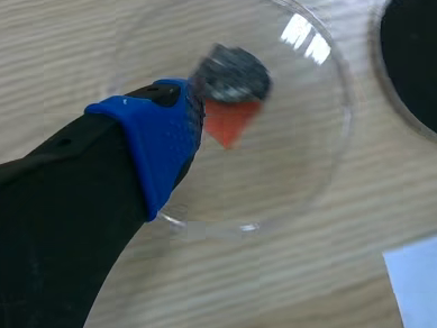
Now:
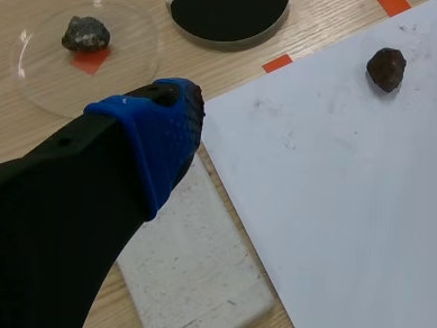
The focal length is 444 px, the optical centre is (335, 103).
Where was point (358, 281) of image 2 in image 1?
out of view
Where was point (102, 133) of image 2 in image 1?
on the gripper
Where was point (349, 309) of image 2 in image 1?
out of view
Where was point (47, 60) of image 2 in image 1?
hidden
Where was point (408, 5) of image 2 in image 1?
out of view
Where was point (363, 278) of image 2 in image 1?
out of view
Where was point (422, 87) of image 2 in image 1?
out of view
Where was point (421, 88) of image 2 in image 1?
out of view
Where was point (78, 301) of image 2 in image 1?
on the gripper
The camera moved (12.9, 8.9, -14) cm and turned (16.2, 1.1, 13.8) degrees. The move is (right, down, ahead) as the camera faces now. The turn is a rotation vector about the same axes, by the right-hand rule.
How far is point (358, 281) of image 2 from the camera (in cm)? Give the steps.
Same point in image 1: out of view, so can't triangulate
Depth by eye ≈ 23.7 cm
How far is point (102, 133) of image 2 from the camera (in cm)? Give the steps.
Same point in image 1: it moves with the camera, so can't triangulate
Depth by eye ≈ 8.1 cm
